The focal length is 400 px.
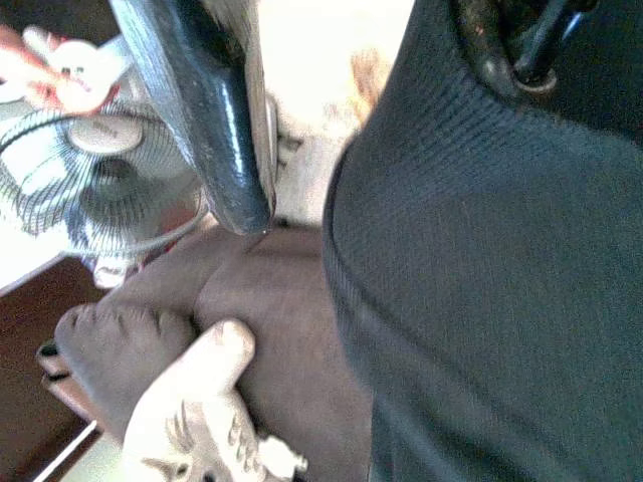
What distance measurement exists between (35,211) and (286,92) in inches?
20.49

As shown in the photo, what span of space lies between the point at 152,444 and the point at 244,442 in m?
0.159

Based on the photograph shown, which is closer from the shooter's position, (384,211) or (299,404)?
(384,211)

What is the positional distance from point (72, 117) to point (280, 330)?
1.509 ft

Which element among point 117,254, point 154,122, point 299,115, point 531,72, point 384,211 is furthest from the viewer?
point 299,115

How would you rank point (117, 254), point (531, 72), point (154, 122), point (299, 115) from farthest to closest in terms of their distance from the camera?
point (299, 115), point (154, 122), point (117, 254), point (531, 72)

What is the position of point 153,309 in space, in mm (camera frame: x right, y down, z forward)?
(-303, 113, 711)

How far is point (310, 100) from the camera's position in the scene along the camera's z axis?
2.773 feet

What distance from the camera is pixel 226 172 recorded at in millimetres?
72

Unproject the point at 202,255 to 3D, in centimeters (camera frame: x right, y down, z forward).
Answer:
(-25.2, 1.9, 83.5)

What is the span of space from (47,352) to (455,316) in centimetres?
101.7

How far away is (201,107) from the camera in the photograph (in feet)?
0.203

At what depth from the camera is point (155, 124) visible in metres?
0.703

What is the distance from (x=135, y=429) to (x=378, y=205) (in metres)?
0.719

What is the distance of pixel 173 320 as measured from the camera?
0.699 meters

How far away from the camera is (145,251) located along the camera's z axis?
23.70 inches

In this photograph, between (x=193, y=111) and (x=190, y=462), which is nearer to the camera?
(x=193, y=111)

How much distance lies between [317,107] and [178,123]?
0.826 metres

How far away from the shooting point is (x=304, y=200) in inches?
36.47

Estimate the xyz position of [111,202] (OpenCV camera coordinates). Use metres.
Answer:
(-0.349, -0.072, 0.656)

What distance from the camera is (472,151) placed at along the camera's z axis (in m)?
0.067

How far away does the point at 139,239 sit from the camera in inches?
24.23

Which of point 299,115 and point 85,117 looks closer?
point 85,117
